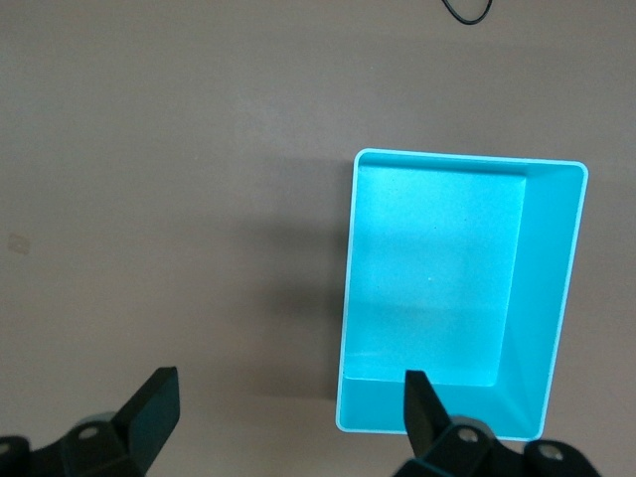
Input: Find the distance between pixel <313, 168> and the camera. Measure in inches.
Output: Somewhere near 19 inches.
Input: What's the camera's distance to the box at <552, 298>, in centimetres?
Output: 43 centimetres.
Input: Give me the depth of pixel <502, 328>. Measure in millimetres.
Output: 525 millimetres from the camera.
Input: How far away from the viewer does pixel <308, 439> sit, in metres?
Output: Looks like 0.56 metres.
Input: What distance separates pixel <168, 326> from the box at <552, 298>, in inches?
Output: roughly 19 inches
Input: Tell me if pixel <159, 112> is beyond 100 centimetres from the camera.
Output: No.
